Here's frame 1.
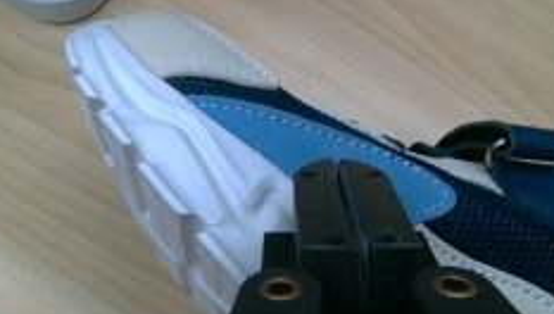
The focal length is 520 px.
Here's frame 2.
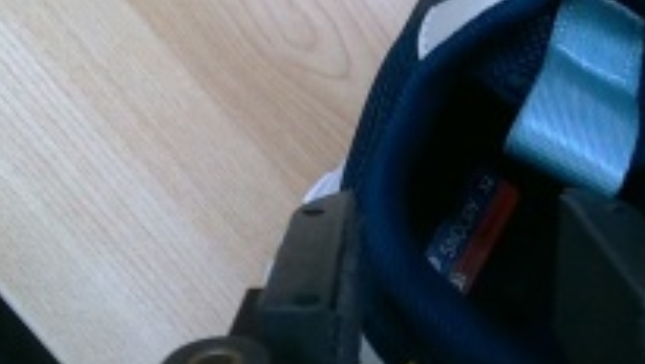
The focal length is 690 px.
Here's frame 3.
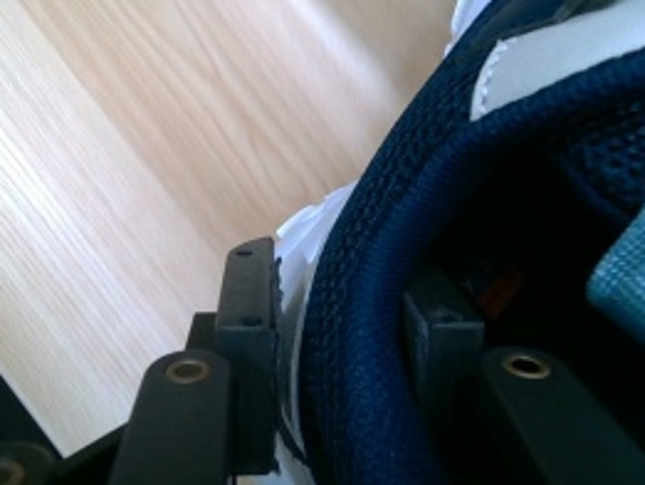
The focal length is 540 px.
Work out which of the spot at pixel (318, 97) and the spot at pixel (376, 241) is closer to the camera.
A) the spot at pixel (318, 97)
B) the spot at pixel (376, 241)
B) the spot at pixel (376, 241)
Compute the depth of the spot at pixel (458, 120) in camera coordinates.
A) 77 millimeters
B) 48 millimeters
A) 77 millimeters
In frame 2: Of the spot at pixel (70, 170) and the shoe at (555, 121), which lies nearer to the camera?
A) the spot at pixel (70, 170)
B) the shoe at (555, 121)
B) the shoe at (555, 121)
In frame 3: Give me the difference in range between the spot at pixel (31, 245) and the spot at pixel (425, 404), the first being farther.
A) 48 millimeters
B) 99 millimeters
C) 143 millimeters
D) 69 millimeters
B) 99 millimeters
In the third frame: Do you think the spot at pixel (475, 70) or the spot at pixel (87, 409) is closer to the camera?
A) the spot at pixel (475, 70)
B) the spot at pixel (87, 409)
A) the spot at pixel (475, 70)
